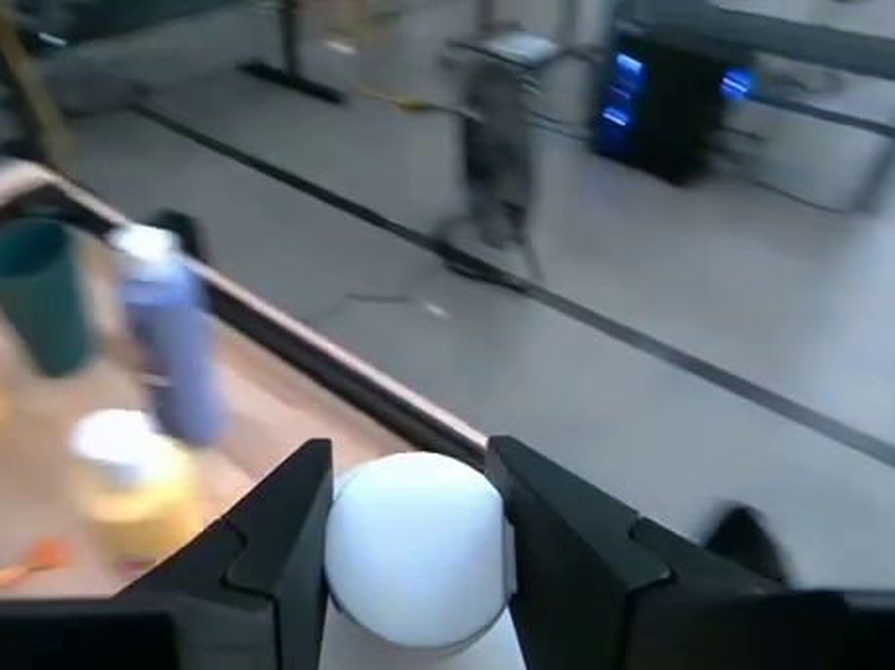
If this image had been mistakenly mirrored left-to-right, on which side of the white cap at (x=415, y=559) would the small purple bottle at (x=159, y=290) appear, right or left? right
Counting pixel rows from the top of the image, which of the white cap at (x=415, y=559) or the small purple bottle at (x=159, y=290) has the higher row index? the white cap
Does a tool sliding straight from the small purple bottle at (x=159, y=290) to the white cap at (x=415, y=559) move toward the image's right edge? yes
Would an on-camera flash light the small purple bottle at (x=159, y=290) less strongly than the white cap at (x=415, y=559)? yes
